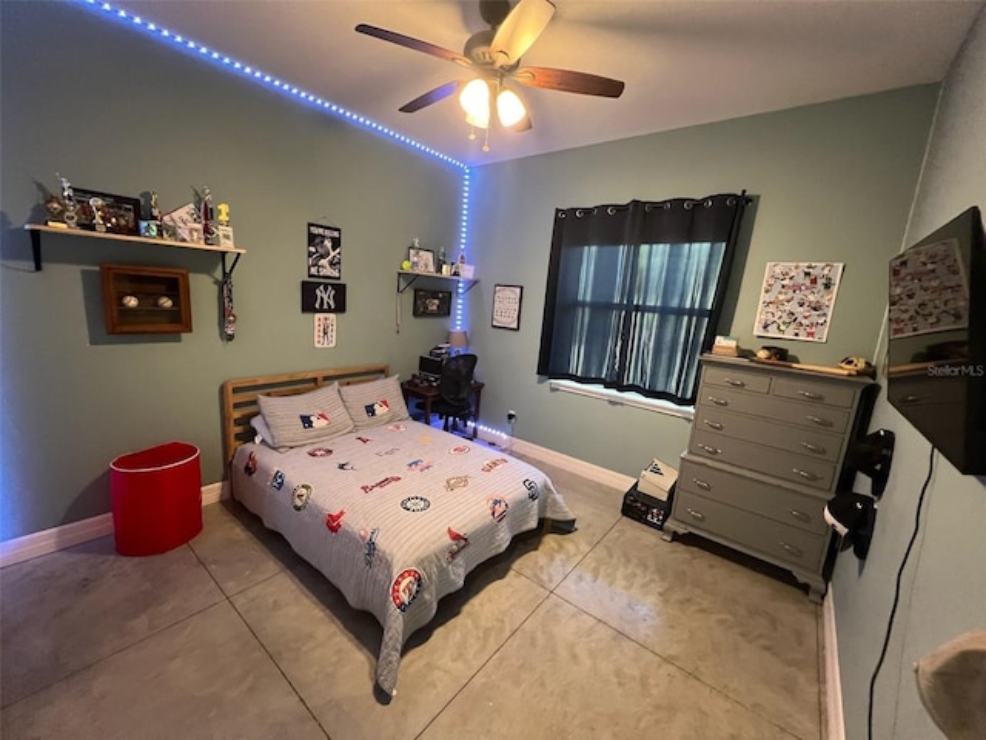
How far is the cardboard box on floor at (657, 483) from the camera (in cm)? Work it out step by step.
Endpoints: (664, 462), (649, 496)
Physical span ≈ 26.2 cm
Span in pixels = √((664 − 649)² + (496 − 462)²) = 37 px
Focal length ≈ 380 px
Distance from the camera = focal length × physical span ÷ span in pixels = 380 × 26.2 ÷ 37 = 269.1 cm
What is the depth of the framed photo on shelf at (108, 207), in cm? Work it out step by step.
Endpoints: (76, 208), (140, 217)
Physical span ≈ 32.5 cm
Span in pixels = √((140 − 76)² + (217 − 208)²) = 65 px
Distance from the camera = focal length × physical span ÷ span in pixels = 380 × 32.5 ÷ 65 = 190.0 cm
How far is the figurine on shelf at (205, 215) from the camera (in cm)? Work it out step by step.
Endpoints: (202, 187), (212, 244)
Physical span ≈ 33.2 cm
Span in pixels = √((212 − 202)² + (244 − 187)²) = 58 px
Distance from the camera = focal length × physical span ÷ span in pixels = 380 × 33.2 ÷ 58 = 217.5 cm
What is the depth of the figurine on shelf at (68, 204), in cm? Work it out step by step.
Endpoints: (65, 178), (72, 228)
Physical span ≈ 23.5 cm
Span in pixels = √((72 − 65)² + (228 − 178)²) = 50 px
Distance from the camera = focal length × physical span ÷ span in pixels = 380 × 23.5 ÷ 50 = 178.6 cm
